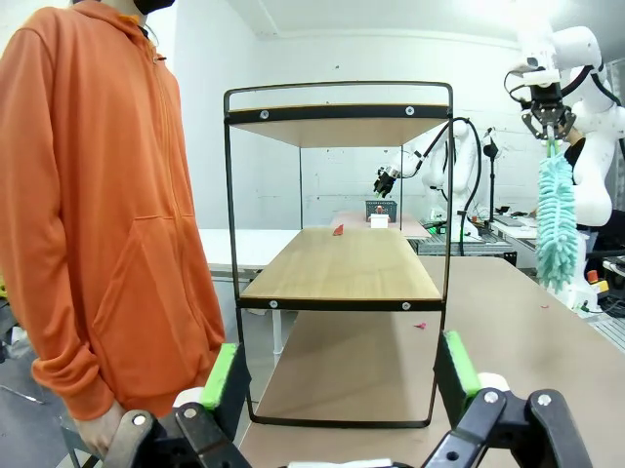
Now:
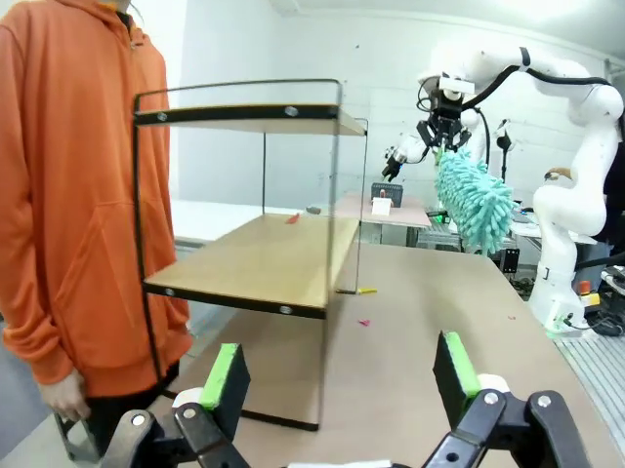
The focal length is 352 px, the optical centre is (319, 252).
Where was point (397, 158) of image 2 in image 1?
[391, 174]
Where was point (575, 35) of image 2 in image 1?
hidden
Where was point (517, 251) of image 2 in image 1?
[514, 253]
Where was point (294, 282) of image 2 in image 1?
[394, 281]
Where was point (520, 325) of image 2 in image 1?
[554, 312]
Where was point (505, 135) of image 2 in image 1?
[491, 143]
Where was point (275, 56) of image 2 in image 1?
[256, 80]
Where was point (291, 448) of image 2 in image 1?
[406, 448]
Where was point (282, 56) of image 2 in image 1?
[263, 80]
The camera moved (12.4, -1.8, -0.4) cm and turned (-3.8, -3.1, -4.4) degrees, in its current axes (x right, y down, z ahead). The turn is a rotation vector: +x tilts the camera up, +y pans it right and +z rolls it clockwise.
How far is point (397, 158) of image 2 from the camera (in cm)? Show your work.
In image 1: (391, 174)
Lens distortion: small
Without the rotation = (391, 174) rotated by (3.8, 3.1, 4.4) degrees = (419, 155)
Parallax in x = 419 - 397 = 22 px
Pixels from centre = 419 - 319 = 100 px
Depth = (focal length * move right - pixels from centre * move ahead) / parallax = (352 * 12.4 - 100 * (-0.4)) / 22 = (4364.8 - (-40)) / 22 = 4404.8 / 22 = 200.2 cm
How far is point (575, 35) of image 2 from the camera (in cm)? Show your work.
In image 1: hidden, so can't triangulate
Depth: about 243.4 cm
